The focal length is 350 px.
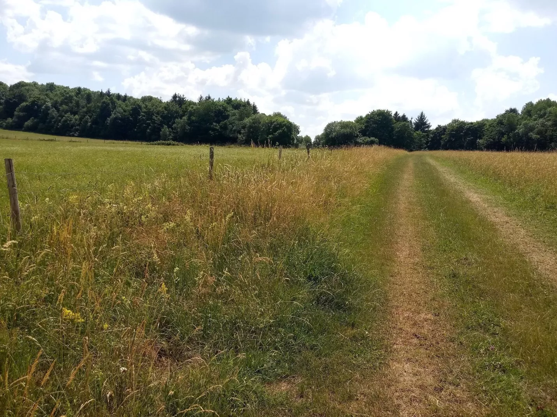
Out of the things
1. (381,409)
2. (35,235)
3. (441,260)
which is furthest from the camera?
(441,260)

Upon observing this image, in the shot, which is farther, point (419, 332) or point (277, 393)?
point (419, 332)

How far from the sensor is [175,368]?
3.47 m

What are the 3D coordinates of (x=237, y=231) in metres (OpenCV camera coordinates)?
(-0.70, 0.39, 6.02)

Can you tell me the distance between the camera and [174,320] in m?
3.99

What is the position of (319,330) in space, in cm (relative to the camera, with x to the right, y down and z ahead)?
(49, 147, 422)

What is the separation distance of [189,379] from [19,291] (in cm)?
215

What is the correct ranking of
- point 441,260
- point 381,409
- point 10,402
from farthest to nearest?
point 441,260, point 381,409, point 10,402

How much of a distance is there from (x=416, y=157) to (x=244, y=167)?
3216 centimetres

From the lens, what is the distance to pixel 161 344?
3732 mm

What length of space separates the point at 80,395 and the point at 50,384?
0.27 metres

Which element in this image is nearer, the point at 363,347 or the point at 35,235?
the point at 363,347

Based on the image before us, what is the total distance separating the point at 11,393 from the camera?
8.86 ft

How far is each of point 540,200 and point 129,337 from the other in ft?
38.1

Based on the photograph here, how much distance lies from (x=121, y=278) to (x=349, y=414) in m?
3.03

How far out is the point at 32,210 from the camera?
219 inches

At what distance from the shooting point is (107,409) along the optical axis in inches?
110

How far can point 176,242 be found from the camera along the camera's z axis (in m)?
5.40

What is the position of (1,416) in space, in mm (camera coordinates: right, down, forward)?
(-2006, 1510, 2518)

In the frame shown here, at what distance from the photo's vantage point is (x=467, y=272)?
5815mm

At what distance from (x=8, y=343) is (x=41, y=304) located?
0.68 m

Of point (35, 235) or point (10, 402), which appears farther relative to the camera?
point (35, 235)

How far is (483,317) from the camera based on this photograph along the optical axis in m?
4.46
